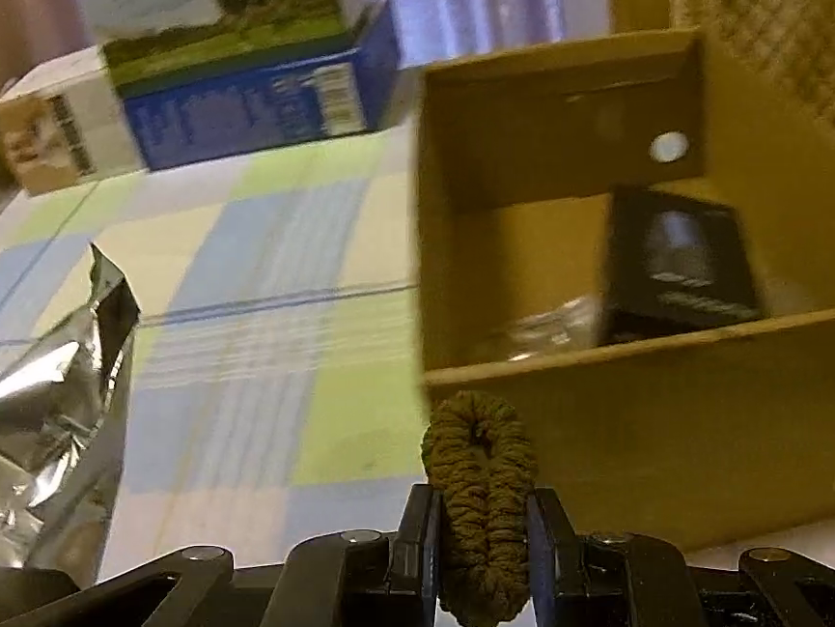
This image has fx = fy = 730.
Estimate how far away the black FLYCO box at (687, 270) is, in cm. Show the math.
Actual size ≈ 7.2 cm
Edges: (606, 264), (751, 275)
Size in pixels = √((751 − 606)² + (275 − 264)²) = 145 px
Depth = focal length × actual size ÷ size in pixels = 730 × 7.2 ÷ 145 = 36.2 cm
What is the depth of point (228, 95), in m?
0.686
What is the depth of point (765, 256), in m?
0.453
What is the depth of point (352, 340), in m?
0.471
